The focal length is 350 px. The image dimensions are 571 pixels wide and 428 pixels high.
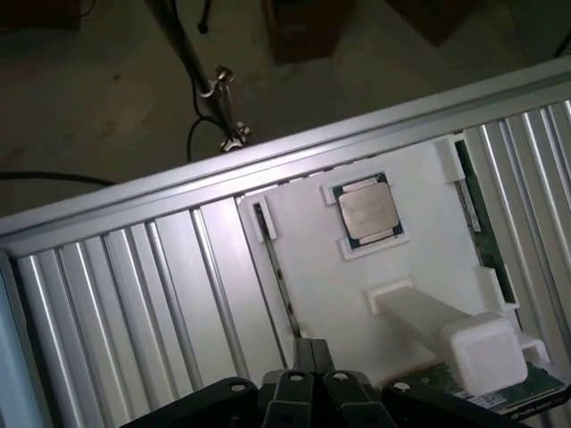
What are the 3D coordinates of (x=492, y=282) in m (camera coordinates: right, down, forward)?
(0.164, 0.051, 0.276)

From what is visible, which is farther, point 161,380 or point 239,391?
point 161,380

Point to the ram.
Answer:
(503, 396)

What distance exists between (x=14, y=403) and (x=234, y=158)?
0.247 meters

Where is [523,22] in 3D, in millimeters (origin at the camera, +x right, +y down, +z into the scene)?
(800, -656, 1166)

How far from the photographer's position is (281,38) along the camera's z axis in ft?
3.337

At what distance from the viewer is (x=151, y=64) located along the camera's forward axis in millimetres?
1151

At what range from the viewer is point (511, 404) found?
220mm

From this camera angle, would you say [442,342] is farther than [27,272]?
No

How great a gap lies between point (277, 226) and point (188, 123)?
3.120 feet

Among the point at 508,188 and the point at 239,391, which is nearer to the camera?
the point at 239,391

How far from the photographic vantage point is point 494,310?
28.3 cm

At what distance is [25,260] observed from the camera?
0.957ft

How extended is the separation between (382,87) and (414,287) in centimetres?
103.5

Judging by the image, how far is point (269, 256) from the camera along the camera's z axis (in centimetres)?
29.3

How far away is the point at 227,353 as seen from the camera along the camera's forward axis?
29.6cm

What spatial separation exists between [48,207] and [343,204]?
248 mm

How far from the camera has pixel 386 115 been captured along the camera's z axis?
1.001 ft
